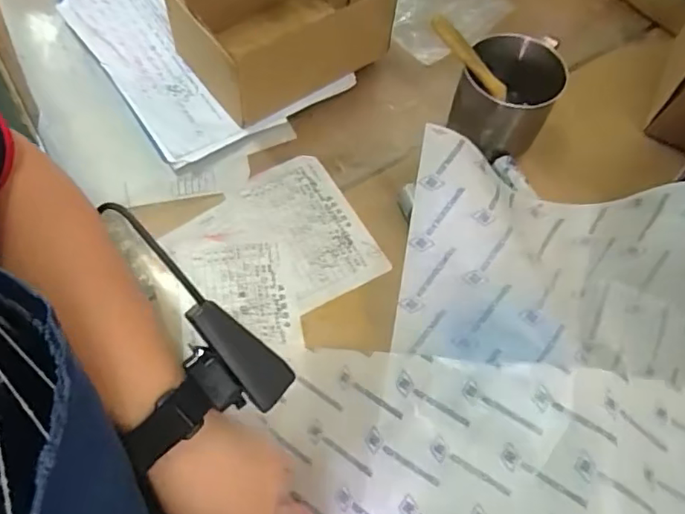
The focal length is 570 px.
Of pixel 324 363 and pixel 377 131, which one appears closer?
pixel 324 363

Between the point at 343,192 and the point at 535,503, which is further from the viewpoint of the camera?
the point at 343,192

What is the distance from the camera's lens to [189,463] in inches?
12.34

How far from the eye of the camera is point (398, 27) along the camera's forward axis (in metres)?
0.64

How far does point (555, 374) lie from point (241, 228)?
0.936 feet

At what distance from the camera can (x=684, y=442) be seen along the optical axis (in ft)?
1.36

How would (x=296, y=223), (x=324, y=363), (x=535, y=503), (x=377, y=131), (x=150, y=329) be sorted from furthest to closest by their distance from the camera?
(x=377, y=131), (x=296, y=223), (x=324, y=363), (x=535, y=503), (x=150, y=329)

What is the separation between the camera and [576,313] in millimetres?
466

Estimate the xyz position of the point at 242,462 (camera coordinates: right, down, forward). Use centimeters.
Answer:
(-5.9, 11.8, 32.9)

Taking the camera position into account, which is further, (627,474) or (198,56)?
(198,56)

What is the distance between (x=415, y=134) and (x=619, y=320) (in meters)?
0.25

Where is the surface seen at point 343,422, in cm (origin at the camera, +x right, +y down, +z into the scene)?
(-0.1, 12.3, 42.9)

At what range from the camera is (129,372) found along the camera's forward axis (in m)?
0.32

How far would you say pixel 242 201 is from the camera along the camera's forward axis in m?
0.54

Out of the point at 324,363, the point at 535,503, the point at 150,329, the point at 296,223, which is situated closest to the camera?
the point at 150,329

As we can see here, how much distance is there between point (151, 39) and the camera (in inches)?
24.46

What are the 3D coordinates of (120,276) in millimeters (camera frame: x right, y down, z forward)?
(-137, 12, 336)

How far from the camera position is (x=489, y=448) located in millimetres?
405

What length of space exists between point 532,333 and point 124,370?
0.27m

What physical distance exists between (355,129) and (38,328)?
17.84 inches

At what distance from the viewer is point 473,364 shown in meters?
0.41

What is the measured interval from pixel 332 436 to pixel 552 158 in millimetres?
425

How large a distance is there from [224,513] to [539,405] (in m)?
0.22
